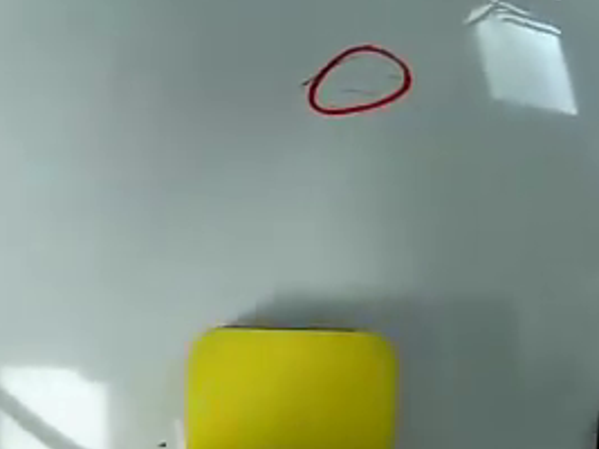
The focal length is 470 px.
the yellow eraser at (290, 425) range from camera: 10.0 cm
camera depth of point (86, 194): 14.2 cm
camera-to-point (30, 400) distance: 12.7 cm
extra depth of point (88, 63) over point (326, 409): 5.0 cm
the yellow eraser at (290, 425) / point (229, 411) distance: 1.4 cm
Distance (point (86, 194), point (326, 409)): 10.0 cm
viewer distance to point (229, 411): 10.1 cm
